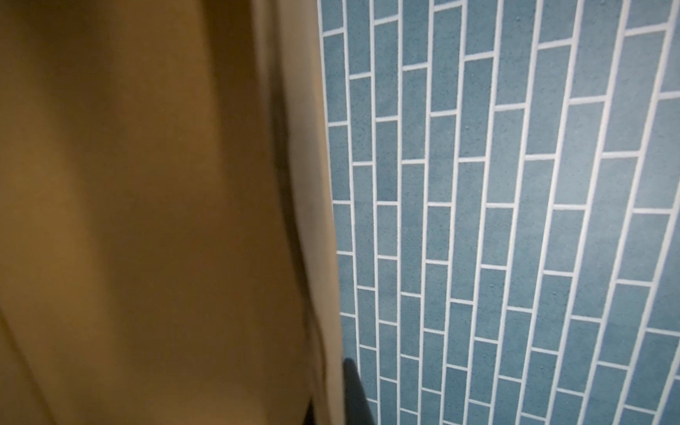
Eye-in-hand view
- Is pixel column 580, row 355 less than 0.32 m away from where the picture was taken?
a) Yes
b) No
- b)
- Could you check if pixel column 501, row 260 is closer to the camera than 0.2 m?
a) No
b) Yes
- a)
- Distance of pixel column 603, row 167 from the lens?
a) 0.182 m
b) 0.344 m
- b)
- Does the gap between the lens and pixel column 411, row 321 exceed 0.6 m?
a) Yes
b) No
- b)
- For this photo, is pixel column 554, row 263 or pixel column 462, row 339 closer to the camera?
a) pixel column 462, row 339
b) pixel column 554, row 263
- b)
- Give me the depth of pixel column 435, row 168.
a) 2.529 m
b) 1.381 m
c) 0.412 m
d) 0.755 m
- c)
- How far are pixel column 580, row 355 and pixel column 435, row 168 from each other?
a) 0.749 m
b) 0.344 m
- b)
